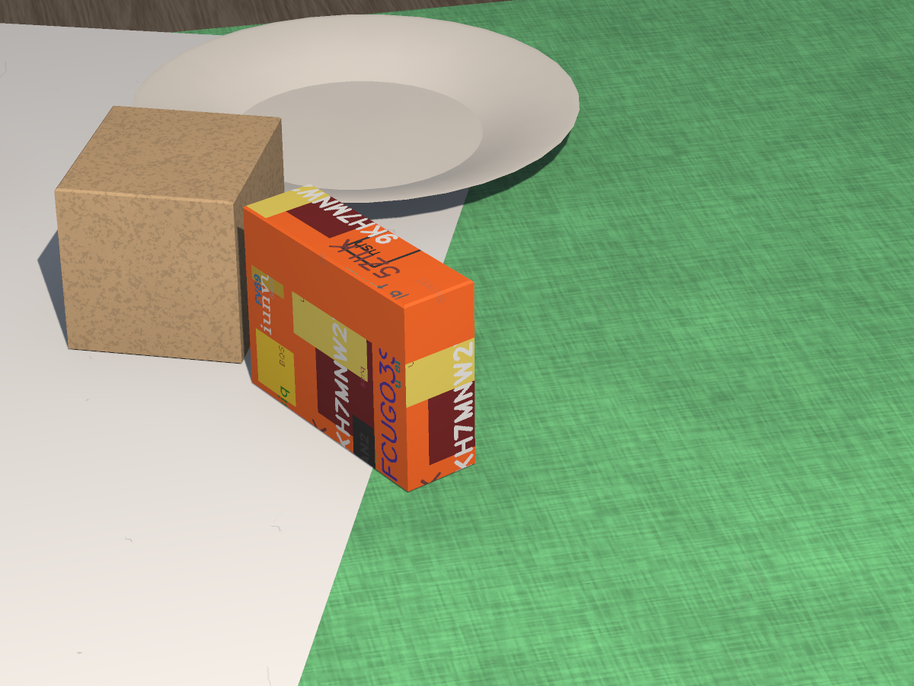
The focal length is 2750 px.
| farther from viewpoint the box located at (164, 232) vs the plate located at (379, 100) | the plate |
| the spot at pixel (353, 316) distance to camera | 907 mm |
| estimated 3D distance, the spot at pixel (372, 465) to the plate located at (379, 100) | 289 mm |
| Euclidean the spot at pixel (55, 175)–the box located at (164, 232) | 172 mm |
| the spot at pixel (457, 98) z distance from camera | 1177 mm |
